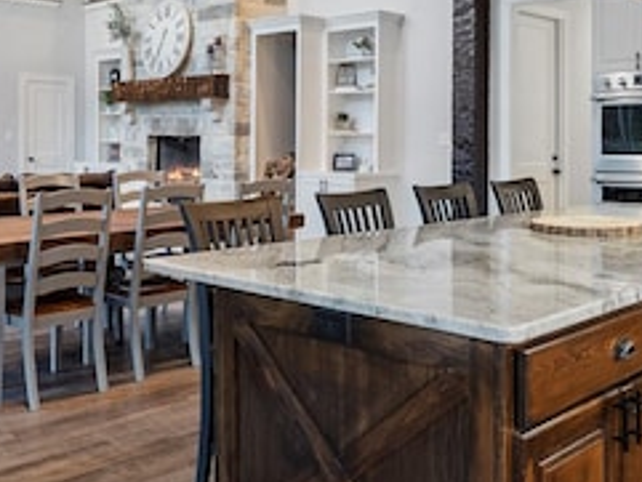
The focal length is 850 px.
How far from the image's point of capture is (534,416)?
1645mm

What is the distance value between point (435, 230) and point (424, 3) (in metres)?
5.03

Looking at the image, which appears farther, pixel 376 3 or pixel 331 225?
pixel 376 3

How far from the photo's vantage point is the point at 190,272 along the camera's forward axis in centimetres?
218

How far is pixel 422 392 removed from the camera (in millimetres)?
1743

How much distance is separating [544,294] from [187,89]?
8.19 m

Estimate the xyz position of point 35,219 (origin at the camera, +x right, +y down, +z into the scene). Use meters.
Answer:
(-1.30, -0.11, 4.03)

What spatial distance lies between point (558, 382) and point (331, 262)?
783mm

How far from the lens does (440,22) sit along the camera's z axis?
24.6ft

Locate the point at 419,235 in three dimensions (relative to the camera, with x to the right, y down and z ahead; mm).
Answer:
(343, -23, 2914)

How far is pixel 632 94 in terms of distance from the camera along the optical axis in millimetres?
5383

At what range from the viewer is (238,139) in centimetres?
928

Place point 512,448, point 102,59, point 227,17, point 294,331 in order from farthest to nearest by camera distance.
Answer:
point 102,59
point 227,17
point 294,331
point 512,448

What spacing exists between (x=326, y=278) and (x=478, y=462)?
0.59m

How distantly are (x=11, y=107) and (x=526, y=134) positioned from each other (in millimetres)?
7319

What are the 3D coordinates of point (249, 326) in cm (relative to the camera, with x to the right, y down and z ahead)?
(-17, 20, 214)

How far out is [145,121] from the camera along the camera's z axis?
10666 millimetres

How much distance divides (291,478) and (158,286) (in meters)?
2.82

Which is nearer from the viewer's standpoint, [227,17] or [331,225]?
[331,225]

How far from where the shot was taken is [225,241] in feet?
9.56

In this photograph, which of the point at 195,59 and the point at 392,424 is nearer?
the point at 392,424

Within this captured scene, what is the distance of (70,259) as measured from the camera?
166 inches

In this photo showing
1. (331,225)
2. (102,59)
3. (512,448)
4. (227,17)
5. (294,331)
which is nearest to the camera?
(512,448)
